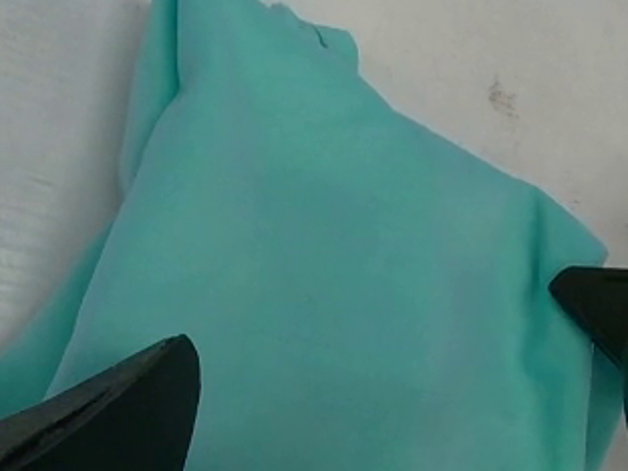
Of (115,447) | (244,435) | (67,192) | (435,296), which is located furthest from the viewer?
(435,296)

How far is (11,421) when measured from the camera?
10.8 cm

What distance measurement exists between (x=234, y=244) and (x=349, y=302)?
0.043 metres

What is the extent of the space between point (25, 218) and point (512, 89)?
0.202m

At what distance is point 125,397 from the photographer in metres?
0.120

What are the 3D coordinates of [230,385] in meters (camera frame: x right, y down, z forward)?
(-0.022, 0.041, 0.220)

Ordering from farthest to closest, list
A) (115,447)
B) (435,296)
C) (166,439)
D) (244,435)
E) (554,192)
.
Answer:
(554,192)
(435,296)
(244,435)
(166,439)
(115,447)

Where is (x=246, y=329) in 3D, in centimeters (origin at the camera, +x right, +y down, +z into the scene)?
(-1.8, 2.6, 22.5)

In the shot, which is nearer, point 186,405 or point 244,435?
point 186,405

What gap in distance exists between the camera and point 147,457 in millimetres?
128

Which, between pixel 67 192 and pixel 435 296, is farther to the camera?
pixel 435 296

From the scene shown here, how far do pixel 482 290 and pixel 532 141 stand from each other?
9.3 cm

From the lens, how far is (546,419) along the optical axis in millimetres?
278

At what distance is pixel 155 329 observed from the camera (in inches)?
8.26

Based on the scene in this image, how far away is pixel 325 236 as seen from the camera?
246mm

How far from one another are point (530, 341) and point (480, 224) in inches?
1.86

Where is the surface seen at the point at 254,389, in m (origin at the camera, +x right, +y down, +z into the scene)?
(-0.016, 0.043, 0.224)

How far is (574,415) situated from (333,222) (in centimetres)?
11.8

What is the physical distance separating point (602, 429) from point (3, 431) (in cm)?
25.8

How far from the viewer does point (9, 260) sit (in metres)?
0.233

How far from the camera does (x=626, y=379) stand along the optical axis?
141mm

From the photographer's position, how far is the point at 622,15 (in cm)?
38.0

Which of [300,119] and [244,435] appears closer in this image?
[244,435]
